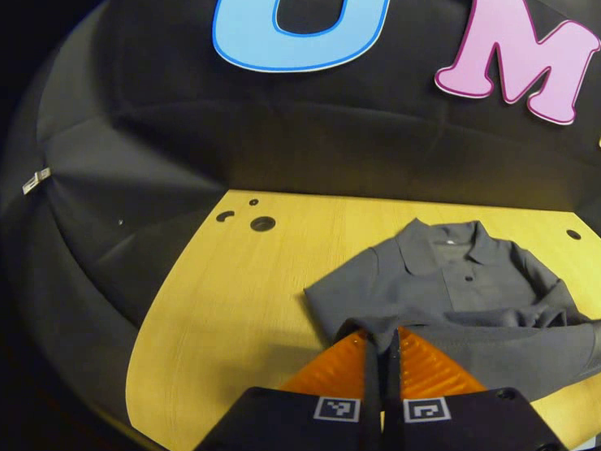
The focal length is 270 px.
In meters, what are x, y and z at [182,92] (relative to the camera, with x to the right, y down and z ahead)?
(-0.265, -0.285, 0.424)

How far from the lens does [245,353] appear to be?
318 mm

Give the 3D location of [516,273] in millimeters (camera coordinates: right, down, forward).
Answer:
(393, 112, 356)

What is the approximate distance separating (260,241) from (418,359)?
0.45 meters

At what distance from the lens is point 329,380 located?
0.09 meters

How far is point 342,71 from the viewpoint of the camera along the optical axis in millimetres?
368

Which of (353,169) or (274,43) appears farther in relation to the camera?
(353,169)

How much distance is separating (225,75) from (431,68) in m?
0.37

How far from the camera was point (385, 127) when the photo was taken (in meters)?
0.45

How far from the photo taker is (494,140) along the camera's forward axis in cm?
40.8

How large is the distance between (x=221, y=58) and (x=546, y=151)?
73.5 cm

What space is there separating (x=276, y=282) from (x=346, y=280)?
0.391 feet

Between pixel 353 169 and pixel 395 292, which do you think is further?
pixel 353 169

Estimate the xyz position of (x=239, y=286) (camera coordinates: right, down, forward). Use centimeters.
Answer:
(-10.9, 11.4, 42.6)

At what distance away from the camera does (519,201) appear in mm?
519

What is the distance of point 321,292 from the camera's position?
1.225 feet

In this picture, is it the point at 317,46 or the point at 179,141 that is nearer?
the point at 317,46

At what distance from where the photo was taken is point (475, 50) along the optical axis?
27.3cm

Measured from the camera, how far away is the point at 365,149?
1.643ft

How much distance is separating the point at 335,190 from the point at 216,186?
31.5 cm

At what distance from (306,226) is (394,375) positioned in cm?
47.5
